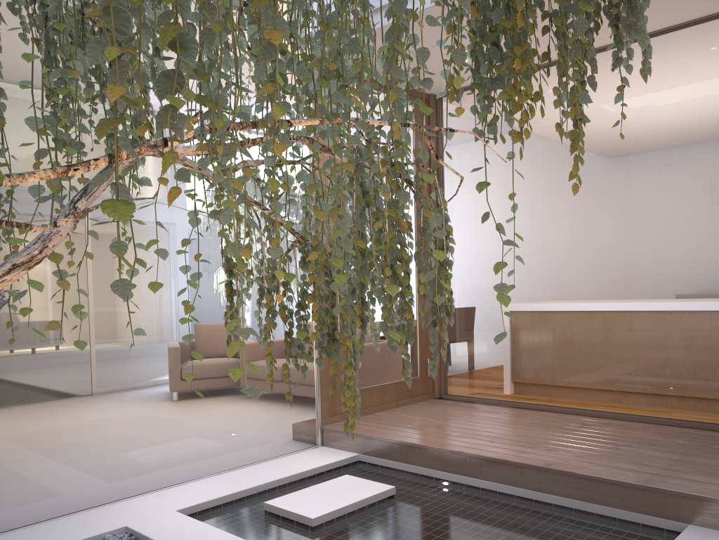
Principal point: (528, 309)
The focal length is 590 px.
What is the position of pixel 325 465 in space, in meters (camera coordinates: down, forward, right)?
(0.94, 3.55, -1.19)

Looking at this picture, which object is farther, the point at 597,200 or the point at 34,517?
the point at 597,200

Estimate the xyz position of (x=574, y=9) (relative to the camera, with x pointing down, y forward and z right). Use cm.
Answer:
(-56, 109, 8)

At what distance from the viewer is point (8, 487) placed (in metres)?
2.65

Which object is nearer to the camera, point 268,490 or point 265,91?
point 265,91

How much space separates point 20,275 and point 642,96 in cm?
349

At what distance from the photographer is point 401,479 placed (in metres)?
3.37

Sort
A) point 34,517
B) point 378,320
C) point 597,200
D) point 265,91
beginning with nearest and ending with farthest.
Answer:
point 265,91 → point 34,517 → point 597,200 → point 378,320

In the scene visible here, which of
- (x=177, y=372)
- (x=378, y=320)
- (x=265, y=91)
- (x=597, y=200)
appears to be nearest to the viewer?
(x=265, y=91)

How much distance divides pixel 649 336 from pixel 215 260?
2.66 meters

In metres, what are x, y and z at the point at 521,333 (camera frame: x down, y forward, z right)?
(0.18, 4.39, -0.03)

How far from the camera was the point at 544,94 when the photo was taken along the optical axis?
4.19 m

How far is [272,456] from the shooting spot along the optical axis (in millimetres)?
3687

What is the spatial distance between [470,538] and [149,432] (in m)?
1.88

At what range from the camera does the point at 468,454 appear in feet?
10.5

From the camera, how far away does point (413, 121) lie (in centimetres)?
157

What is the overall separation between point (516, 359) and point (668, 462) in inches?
68.1

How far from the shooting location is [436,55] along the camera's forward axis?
156 inches

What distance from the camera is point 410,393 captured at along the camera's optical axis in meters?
4.63

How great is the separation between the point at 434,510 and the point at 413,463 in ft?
2.04

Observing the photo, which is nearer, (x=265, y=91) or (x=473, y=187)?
(x=265, y=91)

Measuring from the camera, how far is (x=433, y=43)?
378cm

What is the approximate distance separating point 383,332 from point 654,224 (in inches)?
104
